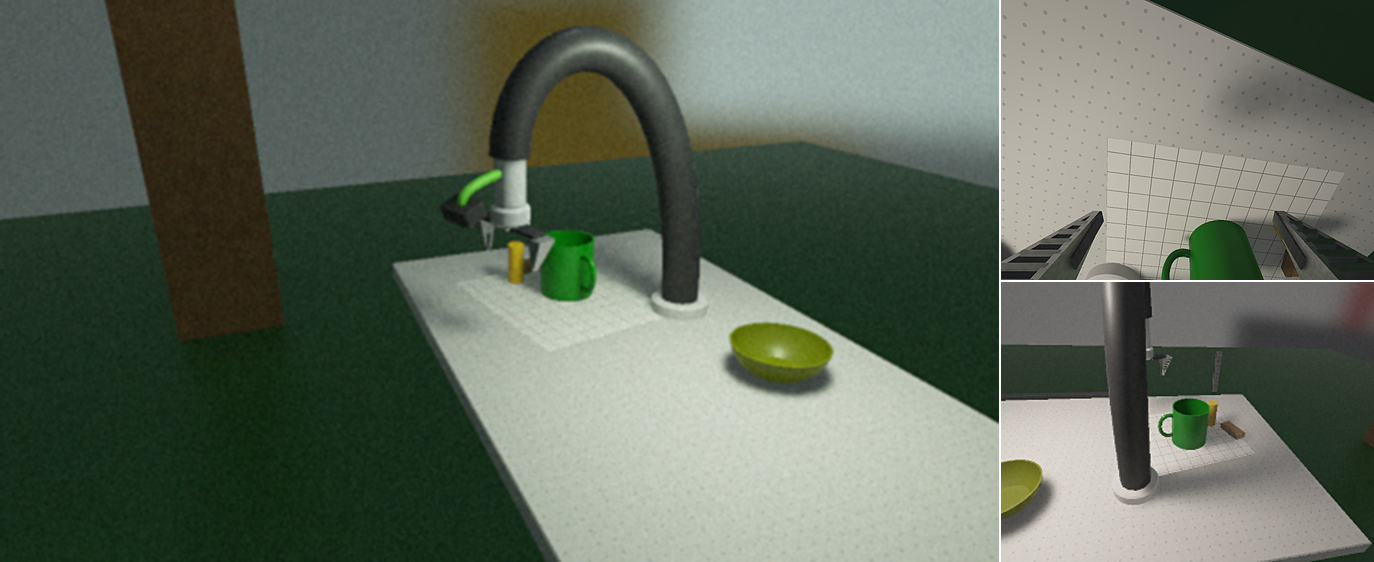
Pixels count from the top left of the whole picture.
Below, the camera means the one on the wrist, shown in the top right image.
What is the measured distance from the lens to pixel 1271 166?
0.748 ft

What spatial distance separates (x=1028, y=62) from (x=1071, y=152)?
102mm

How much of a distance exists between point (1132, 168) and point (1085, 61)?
12.8cm

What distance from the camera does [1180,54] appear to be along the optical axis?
0.585ft

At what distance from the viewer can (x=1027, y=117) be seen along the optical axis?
0.647 feet

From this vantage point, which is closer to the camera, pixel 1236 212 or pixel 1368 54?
pixel 1236 212

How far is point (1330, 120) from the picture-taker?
0.208m

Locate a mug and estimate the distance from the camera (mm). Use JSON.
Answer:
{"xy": [1217, 253], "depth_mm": 212}

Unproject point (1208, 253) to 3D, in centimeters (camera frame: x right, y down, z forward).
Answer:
(2.5, 14.0, 21.7)

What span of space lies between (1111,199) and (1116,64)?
0.172 metres

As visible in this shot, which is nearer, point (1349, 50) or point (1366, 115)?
point (1366, 115)

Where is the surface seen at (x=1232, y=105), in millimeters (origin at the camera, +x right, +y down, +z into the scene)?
(50, -38, 198)

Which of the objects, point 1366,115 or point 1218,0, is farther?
point 1218,0

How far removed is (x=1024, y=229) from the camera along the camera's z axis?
0.841 feet

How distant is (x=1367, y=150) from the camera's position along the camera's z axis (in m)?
0.223

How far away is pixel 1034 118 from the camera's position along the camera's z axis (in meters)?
0.198

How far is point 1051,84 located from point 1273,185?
0.953ft

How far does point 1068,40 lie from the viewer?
17.1 centimetres
